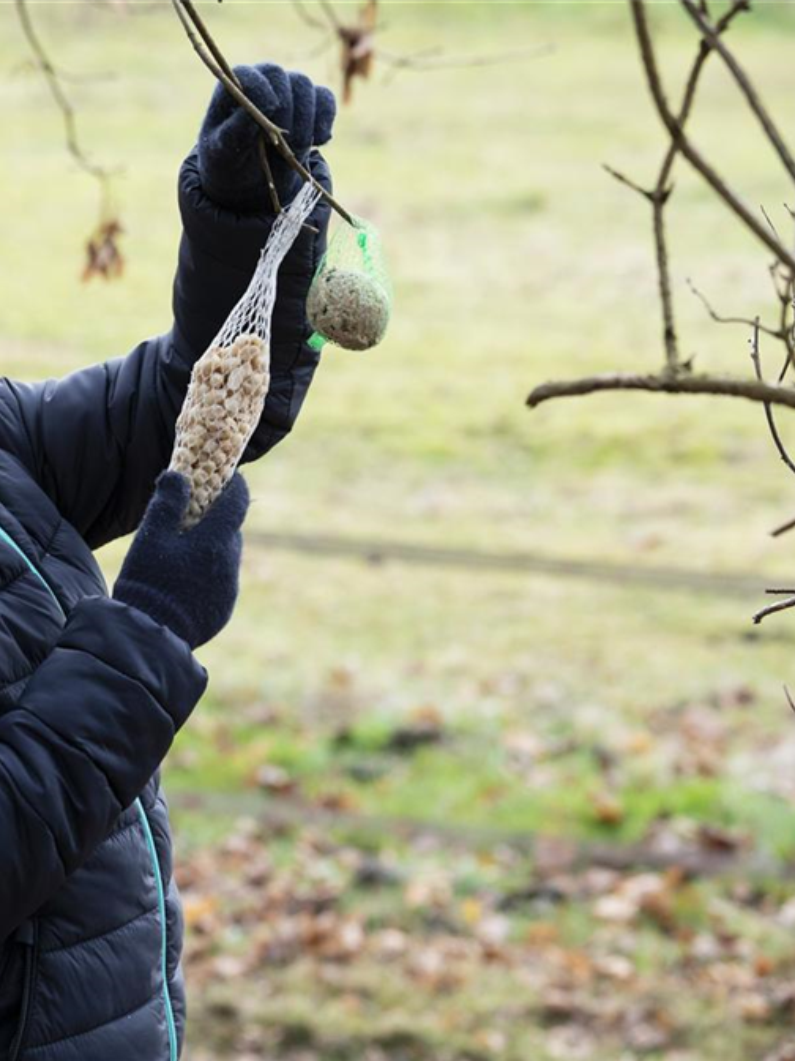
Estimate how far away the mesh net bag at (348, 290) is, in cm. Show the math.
Endpoints: (365, 221), (340, 347)
Physical size ≈ 10.0 cm
Size in the image = √((365 − 340)² + (347 − 221)²) = 128 px
Focal length ≈ 3690 px
Depth = focal length × physical size / size in the image = 3690 × 10.0 / 128 = 288.3 cm
